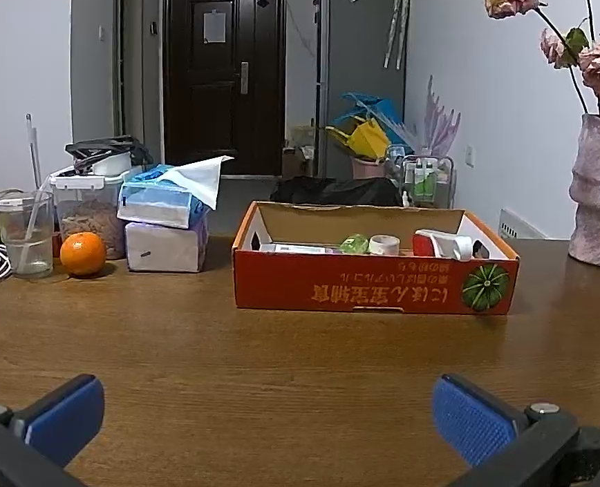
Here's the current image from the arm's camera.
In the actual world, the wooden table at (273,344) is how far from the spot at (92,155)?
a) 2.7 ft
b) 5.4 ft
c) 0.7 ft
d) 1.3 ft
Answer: d)
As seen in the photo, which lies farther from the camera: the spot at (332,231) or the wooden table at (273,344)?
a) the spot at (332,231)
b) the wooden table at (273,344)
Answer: a)
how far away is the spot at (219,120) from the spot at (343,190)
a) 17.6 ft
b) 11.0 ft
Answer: b)
